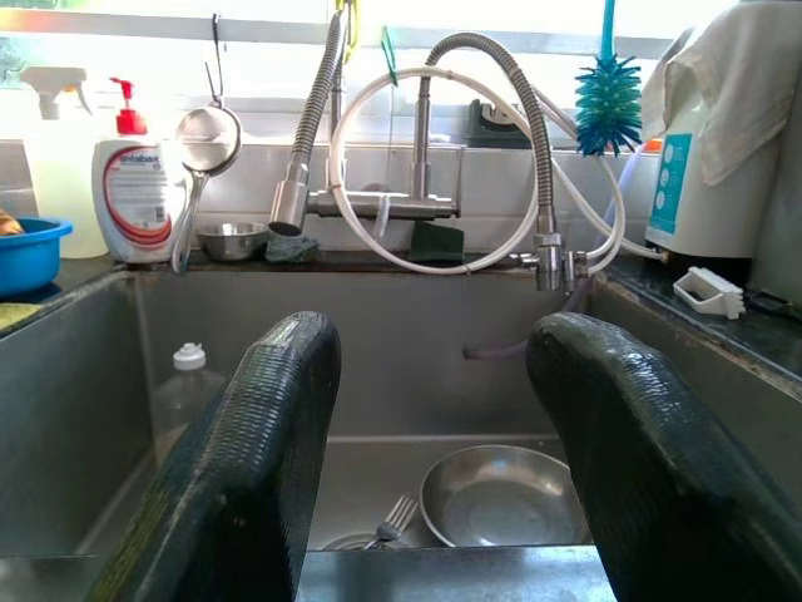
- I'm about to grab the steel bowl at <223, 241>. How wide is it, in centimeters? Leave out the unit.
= 7.0
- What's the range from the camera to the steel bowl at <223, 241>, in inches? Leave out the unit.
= 21.5
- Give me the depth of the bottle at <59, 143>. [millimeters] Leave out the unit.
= 523
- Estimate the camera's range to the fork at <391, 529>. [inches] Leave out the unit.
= 18.7
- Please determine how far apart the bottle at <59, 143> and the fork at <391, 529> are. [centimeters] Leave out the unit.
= 51.7
